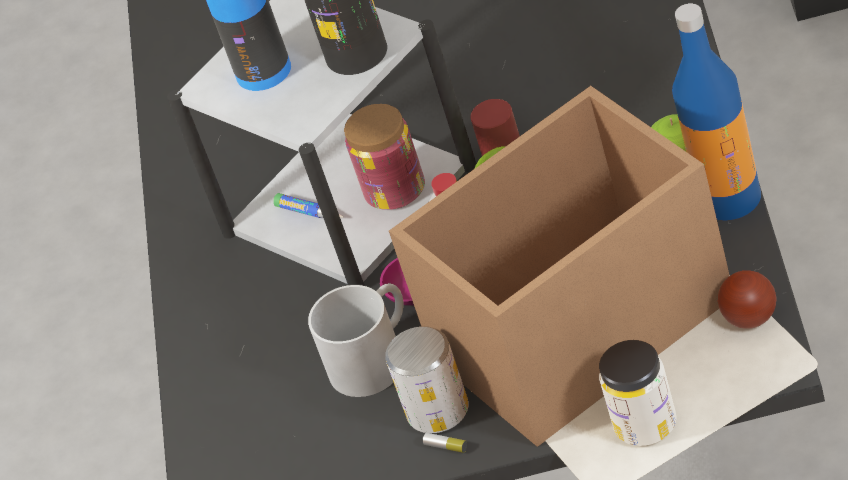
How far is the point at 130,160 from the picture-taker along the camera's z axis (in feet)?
16.565

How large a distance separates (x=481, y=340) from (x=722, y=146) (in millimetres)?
390

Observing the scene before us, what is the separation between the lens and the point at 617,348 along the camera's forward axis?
322.5 centimetres

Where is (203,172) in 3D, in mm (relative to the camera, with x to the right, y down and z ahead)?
(-270, -83, 3571)

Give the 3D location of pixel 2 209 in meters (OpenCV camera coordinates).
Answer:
(-0.728, -0.053, 5.038)

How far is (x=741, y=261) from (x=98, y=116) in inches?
78.15

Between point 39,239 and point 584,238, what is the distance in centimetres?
171.4

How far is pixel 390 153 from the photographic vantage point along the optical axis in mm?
3532

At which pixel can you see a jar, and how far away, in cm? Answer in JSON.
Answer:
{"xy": [637, 393], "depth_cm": 319.6}

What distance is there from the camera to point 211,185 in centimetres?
358.8

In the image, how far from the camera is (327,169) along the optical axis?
3681 mm

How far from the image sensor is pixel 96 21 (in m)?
5.338

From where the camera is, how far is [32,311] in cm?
484.3

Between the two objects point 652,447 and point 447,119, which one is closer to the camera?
point 652,447

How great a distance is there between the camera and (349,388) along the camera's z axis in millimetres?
3408

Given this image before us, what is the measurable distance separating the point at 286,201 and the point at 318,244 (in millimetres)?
80

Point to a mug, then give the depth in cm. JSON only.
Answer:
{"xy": [355, 337], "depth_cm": 346.8}

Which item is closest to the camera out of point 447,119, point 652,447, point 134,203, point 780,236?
point 652,447

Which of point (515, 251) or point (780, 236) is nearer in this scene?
point (515, 251)
